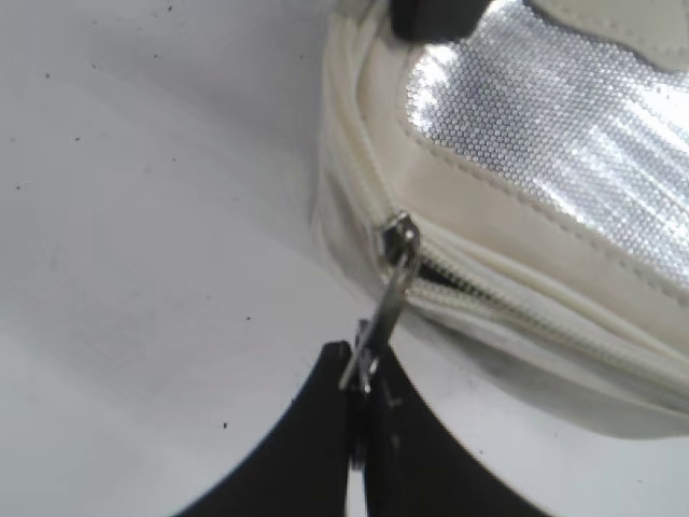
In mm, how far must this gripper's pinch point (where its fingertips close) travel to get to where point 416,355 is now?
114

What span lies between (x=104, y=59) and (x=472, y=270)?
0.21m

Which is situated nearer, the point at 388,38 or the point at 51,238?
the point at 388,38

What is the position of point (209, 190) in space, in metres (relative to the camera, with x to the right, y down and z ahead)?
(-0.058, -0.022, 0.228)

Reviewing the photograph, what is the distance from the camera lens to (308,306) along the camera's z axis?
0.23m

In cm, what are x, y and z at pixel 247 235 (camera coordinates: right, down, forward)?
(-4.2, -0.3, 22.7)

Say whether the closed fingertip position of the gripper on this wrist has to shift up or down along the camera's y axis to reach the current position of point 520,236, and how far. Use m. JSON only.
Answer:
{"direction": "up", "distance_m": 0.033}

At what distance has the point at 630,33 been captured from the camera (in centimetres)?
11.1

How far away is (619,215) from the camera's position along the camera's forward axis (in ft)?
0.34

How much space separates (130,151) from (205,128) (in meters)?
0.03

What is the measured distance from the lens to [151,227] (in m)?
0.22

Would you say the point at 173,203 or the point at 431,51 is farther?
the point at 173,203

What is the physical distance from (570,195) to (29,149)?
0.695 ft

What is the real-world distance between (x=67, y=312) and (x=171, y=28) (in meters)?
0.13

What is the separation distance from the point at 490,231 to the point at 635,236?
0.03 m

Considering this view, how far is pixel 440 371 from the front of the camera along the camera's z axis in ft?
0.75

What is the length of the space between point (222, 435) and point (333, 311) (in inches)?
2.59

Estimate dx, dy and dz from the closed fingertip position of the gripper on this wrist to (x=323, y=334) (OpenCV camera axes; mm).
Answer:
(-11, 8, 104)

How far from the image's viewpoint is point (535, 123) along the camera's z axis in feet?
0.35

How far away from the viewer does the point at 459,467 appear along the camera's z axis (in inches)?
2.86

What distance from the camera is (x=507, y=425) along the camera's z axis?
0.23 metres

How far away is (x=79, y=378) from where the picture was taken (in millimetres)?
209

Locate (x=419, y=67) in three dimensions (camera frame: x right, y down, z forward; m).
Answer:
(0.015, -0.034, 0.105)

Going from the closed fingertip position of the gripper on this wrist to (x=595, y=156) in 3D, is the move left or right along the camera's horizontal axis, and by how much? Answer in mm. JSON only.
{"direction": "right", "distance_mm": 48}

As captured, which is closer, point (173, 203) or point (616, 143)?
point (616, 143)
